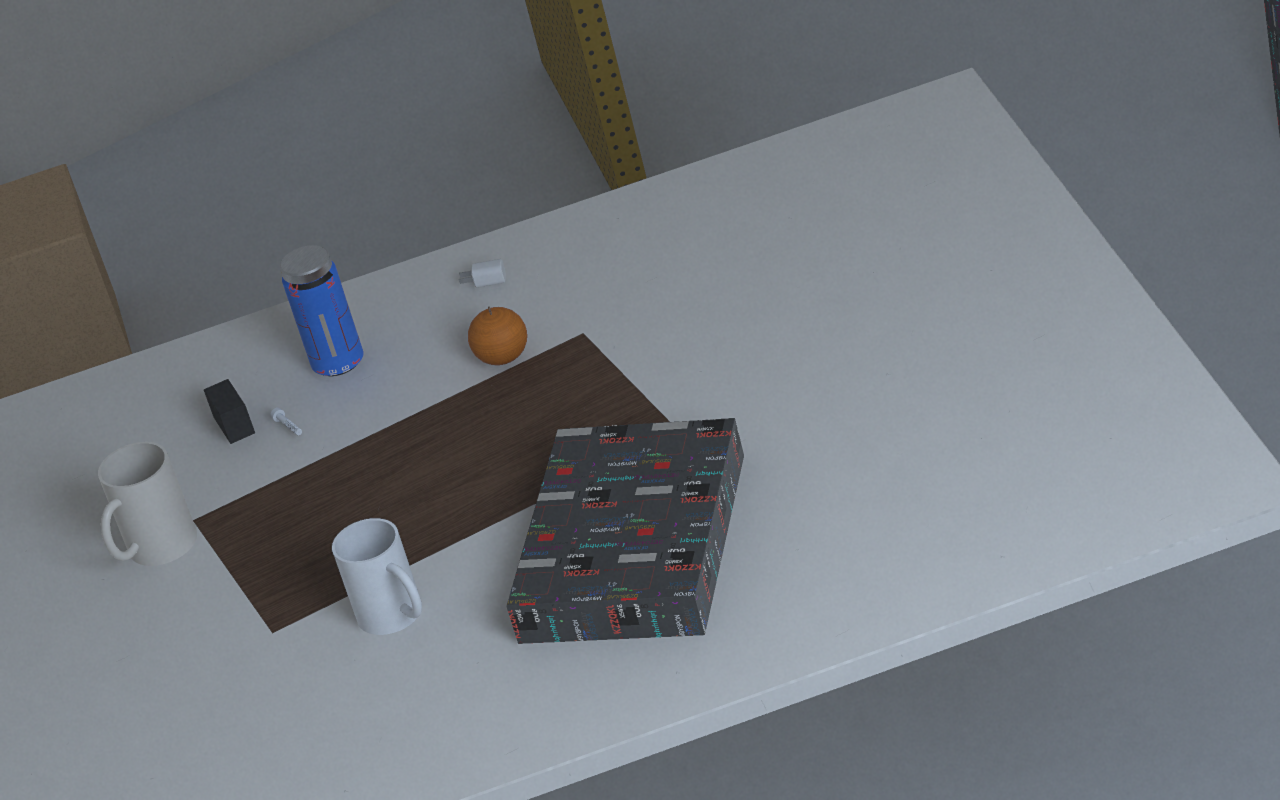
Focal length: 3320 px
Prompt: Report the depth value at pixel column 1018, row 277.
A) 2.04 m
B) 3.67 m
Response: B

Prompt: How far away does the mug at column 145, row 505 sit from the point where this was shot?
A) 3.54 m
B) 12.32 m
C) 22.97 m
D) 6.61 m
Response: A

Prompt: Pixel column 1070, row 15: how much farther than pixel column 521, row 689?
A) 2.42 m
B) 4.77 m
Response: A

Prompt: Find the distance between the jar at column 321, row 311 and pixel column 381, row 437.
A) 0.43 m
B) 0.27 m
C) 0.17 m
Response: C

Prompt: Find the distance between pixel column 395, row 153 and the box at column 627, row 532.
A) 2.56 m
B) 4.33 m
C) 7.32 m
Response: A

